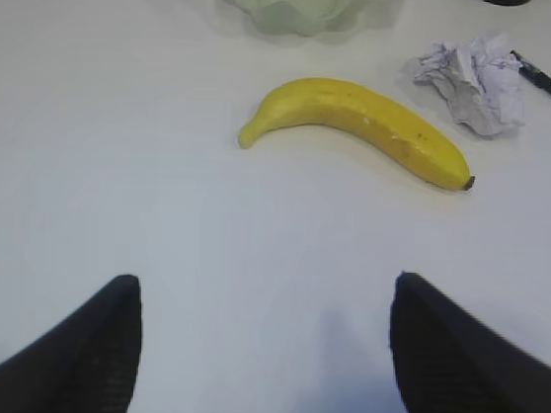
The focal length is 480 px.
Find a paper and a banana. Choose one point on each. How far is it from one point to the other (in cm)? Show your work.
Paper: at (475, 75), depth ≈ 43.8 cm
Banana: at (341, 105), depth ≈ 42.1 cm
Offset across the image ≈ 12.6 cm
Depth offset = 43.8 − 42.1 = 1.7 cm
Distance = √(offset across the image² + depth offset²) = √(12.6² + 1.7²) = 12.7 cm
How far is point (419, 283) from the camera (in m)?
0.112
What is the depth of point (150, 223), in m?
0.384
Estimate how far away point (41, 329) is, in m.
0.333
